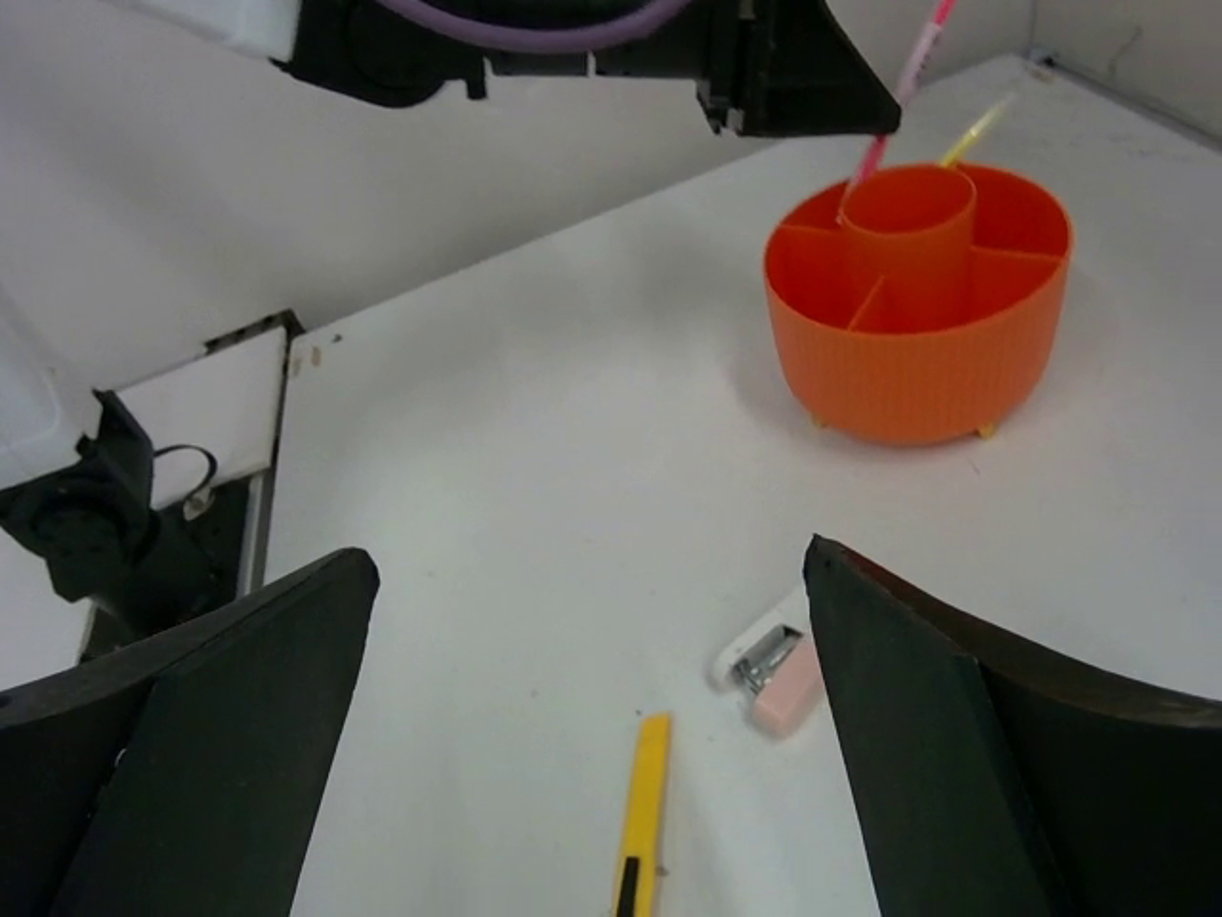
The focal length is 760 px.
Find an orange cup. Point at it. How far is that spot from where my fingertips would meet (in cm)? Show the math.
Where the fingertips would meet: at (588, 561), depth: about 14.9 cm
Orange cup: at (936, 195), depth: about 38.0 cm
Ahead = object depth - fingertip depth = 38.0 - 14.9 = 23.1 cm
Right of the fingertips: about 16.8 cm
Down from the fingertips: about -15.5 cm
Straight-line distance = sqrt(ahead^2 + right^2 + down^2) = sqrt(23.1^2 + 16.8^2 + (-15.5)^2) = 32.5 cm
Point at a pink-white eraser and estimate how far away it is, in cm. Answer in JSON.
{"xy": [791, 696], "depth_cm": 32.2}
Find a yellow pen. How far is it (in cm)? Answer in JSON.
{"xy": [646, 791], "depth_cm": 32.9}
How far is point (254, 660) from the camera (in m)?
0.10
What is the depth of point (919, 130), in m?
0.62
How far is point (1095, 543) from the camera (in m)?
0.35
